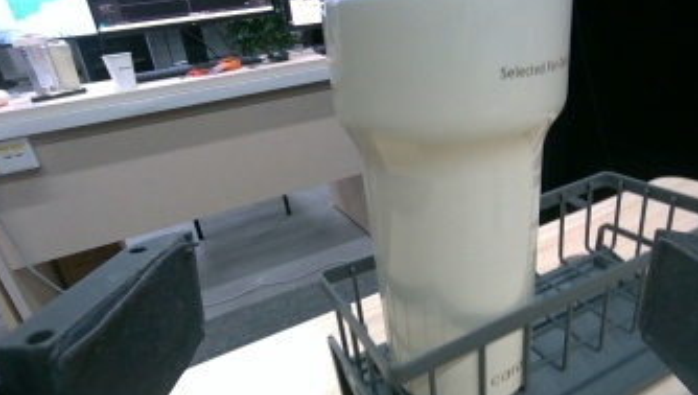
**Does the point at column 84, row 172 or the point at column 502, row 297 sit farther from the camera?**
The point at column 84, row 172

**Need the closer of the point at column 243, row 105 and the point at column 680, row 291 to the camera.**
The point at column 680, row 291

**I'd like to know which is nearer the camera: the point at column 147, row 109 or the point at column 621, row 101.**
The point at column 621, row 101

